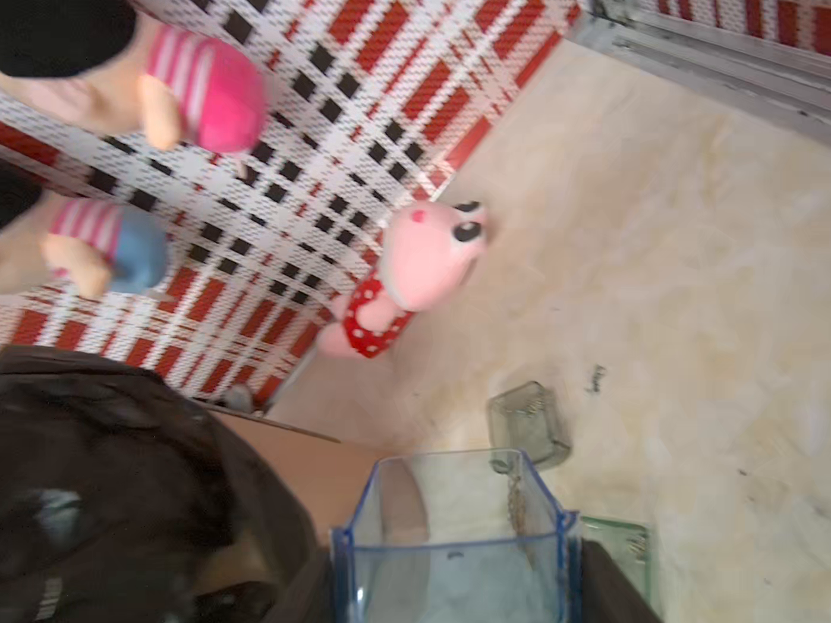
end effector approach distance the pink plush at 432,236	12 inches.
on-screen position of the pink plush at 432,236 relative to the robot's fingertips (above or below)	Above.
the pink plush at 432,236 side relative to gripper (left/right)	Left.
